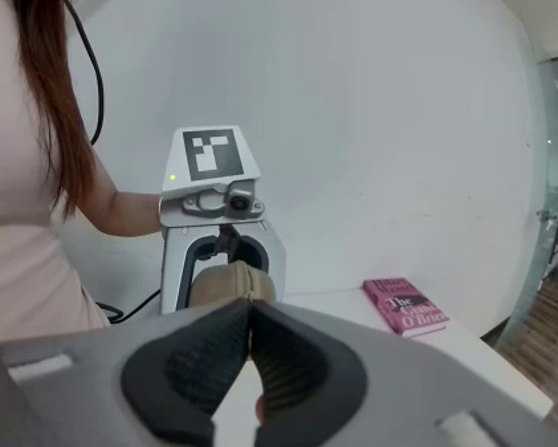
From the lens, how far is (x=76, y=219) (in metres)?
0.449

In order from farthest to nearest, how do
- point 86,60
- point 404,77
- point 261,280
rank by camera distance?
point 404,77 > point 86,60 > point 261,280

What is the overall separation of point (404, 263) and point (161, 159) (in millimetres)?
870

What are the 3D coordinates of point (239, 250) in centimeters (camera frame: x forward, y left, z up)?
(20.9, 4.1, -2.9)

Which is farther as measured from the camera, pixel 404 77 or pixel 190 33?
pixel 404 77

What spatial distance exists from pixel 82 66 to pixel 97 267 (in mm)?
638

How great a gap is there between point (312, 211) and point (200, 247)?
0.428 meters

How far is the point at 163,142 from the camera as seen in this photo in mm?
441

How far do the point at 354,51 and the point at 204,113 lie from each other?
1.617 feet

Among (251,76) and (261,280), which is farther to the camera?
(251,76)

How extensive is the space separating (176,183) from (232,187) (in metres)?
0.052

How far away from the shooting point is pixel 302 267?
615 mm

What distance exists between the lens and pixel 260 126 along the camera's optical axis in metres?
0.482

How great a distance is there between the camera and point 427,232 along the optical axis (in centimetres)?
68.3

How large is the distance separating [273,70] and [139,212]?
479mm

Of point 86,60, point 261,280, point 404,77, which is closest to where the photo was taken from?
point 261,280

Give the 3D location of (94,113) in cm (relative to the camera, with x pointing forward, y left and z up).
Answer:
(36.8, 51.0, 29.9)

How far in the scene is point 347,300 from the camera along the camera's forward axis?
611 millimetres

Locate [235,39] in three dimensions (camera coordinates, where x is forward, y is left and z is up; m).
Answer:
(0.398, 0.104, 0.492)

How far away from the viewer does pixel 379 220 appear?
625 mm

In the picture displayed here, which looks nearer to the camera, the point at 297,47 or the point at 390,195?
the point at 297,47

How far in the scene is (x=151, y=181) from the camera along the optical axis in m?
0.462

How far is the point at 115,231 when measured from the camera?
0.933ft
